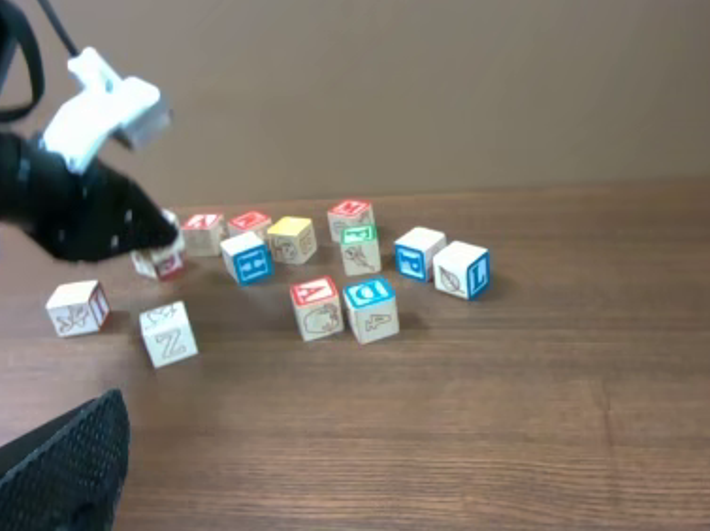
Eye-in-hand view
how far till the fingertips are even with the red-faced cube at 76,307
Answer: Around 30.7 cm to go.
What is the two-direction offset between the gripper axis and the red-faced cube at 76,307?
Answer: It's 26.2 cm left and 18.7 cm down.
